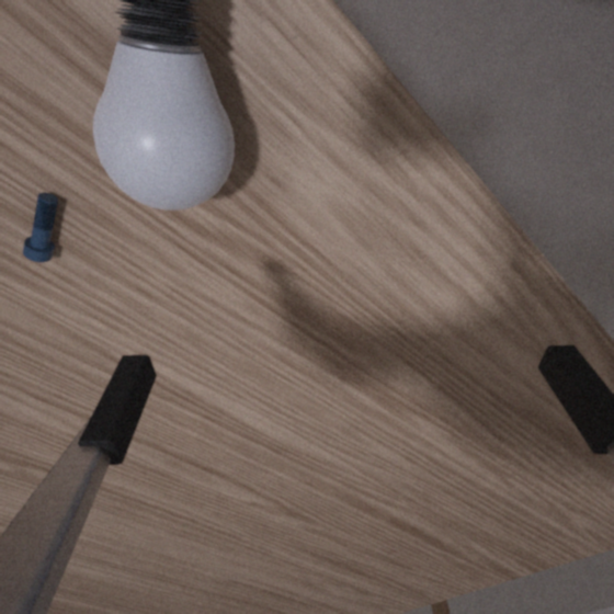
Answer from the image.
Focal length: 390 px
Determine if the end effector, advanced 5 centimeters along its pointing direction, would still be short of pixel (x=475, y=295).
(A) Yes (B) No
(A) Yes

I need the distance from the fingertips to the bulb located at (x=162, y=111).
(A) 15.9 centimeters (B) 9.5 centimeters (C) 26.7 centimeters (D) 5.7 centimeters
(B) 9.5 centimeters

fingertips to the bolt located at (x=42, y=230) under 9 centimeters?
(A) Yes (B) No
(B) No

Left or right: where is pixel (x=475, y=295) relative to the jaws?
(A) left (B) right
(B) right

Left or right: where is pixel (x=254, y=281) relative to the jaws?
(A) left (B) right
(A) left

what's the side-to-side gap from the fingers to pixel (x=478, y=285)
(A) 8.3 centimeters to the right (B) 8.3 centimeters to the left
(A) 8.3 centimeters to the right

How far is pixel (x=254, y=281) beyond where the jaws currently end, along the gripper axis?
(A) 7.1 centimeters (B) 4.9 centimeters (C) 10.2 centimeters
(C) 10.2 centimeters

